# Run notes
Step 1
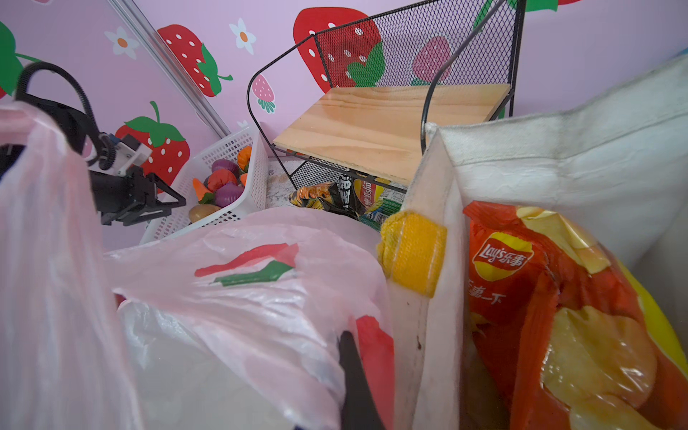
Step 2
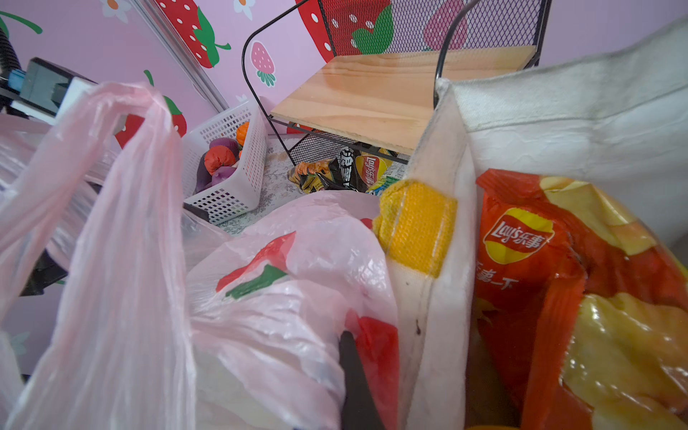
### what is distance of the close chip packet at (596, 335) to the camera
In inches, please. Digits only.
4

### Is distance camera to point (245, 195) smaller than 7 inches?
No

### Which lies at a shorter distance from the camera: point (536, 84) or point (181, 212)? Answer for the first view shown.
point (536, 84)

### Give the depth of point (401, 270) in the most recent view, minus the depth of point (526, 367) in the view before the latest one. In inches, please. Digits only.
-1

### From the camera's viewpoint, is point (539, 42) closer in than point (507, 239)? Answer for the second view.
No

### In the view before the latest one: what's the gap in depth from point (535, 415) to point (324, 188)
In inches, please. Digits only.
10

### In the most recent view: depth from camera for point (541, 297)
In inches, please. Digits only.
6

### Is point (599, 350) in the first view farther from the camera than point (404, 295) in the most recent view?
Yes

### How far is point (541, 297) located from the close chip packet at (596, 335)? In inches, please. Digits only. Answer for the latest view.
2

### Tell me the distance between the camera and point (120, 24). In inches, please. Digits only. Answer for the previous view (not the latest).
23

